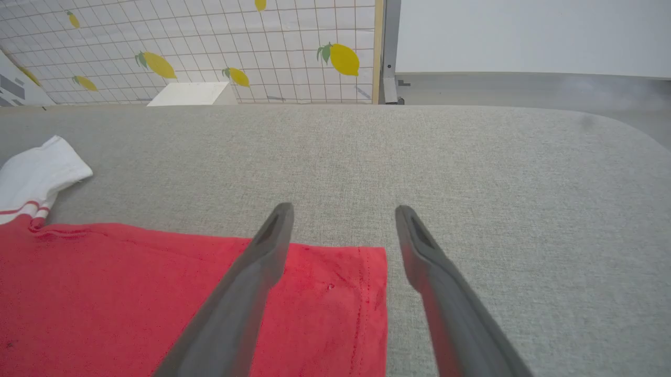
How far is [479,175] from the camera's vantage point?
214mm

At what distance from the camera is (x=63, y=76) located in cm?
86.8

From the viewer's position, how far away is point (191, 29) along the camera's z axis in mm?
700

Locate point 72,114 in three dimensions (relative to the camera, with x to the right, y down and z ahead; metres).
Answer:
(-0.361, -0.100, 0.337)

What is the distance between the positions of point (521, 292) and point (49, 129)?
0.529m

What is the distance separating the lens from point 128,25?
707mm

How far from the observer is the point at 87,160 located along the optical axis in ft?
0.847

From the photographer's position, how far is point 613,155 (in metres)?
0.229

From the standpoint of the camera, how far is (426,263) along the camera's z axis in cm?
7.8

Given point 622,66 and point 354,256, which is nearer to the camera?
point 354,256

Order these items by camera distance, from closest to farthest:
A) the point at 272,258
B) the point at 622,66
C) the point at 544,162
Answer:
the point at 272,258
the point at 544,162
the point at 622,66

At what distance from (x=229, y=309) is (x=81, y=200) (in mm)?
251

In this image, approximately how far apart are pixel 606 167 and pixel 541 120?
76mm

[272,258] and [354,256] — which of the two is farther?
[354,256]

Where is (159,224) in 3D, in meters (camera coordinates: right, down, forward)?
(-0.136, 0.028, 0.196)

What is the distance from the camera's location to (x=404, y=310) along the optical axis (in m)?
0.149

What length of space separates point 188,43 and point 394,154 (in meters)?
0.790

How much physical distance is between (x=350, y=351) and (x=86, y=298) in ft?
0.563

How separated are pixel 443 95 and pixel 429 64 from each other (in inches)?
4.96

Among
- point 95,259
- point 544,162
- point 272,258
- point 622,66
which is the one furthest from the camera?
point 622,66

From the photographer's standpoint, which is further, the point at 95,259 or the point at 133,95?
the point at 133,95

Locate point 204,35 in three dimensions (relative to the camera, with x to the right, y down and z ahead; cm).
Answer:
(-36.8, -42.8, 70.9)

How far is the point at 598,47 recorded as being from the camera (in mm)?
751
